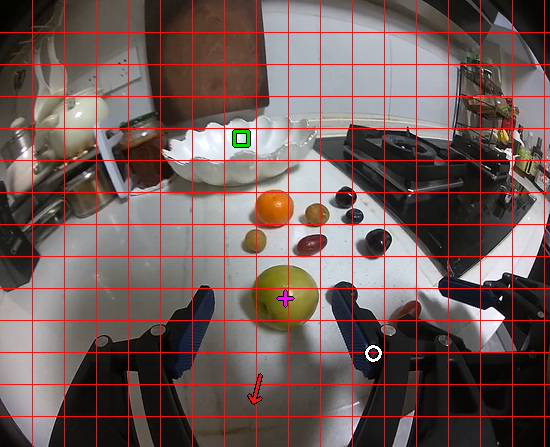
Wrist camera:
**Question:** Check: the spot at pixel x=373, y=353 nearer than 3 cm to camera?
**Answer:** no

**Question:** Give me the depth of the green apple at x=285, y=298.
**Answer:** 13.3 cm

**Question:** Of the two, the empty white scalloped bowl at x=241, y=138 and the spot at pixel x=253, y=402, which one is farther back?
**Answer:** the empty white scalloped bowl at x=241, y=138

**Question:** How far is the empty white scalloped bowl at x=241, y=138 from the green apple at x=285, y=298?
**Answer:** 43.3 cm

